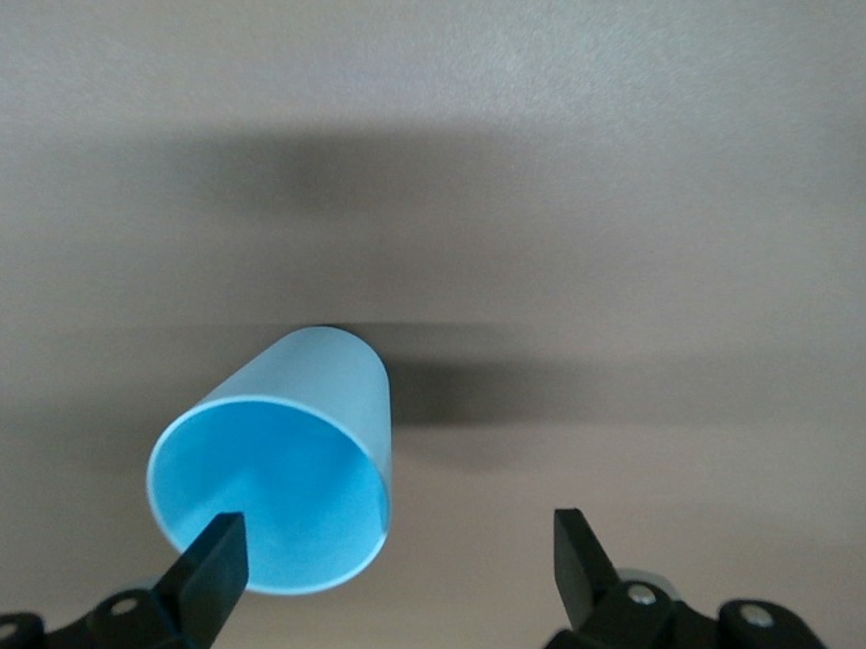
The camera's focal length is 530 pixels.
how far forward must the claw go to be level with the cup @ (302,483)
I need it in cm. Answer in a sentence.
Depth-wise, along the approach, the cup @ (302,483) lies in front of the fingers by 5.6 cm.
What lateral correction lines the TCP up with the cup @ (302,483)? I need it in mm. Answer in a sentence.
Centering the tool tip on the cup @ (302,483) calls for a sideways translation of 45 mm left.
